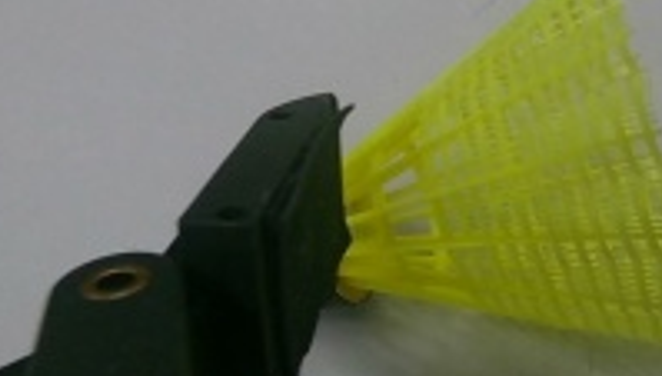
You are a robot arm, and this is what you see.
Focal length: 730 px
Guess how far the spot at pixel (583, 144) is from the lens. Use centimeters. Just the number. 9.5
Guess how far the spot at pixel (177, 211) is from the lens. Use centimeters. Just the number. 16.2
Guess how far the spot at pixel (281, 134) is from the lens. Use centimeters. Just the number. 9.0
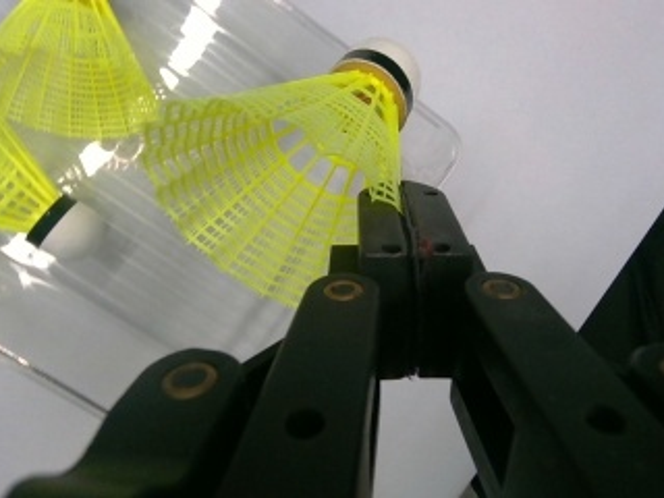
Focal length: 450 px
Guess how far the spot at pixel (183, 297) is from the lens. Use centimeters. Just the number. 23.6
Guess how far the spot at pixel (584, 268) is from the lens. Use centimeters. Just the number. 25.0
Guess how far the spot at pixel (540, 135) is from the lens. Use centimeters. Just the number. 24.4
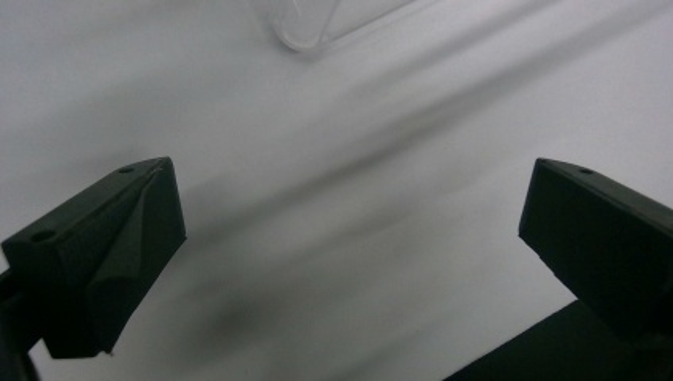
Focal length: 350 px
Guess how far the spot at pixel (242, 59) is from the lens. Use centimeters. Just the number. 10.0
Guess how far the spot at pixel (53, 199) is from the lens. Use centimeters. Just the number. 9.7
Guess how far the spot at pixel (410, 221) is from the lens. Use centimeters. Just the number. 12.0
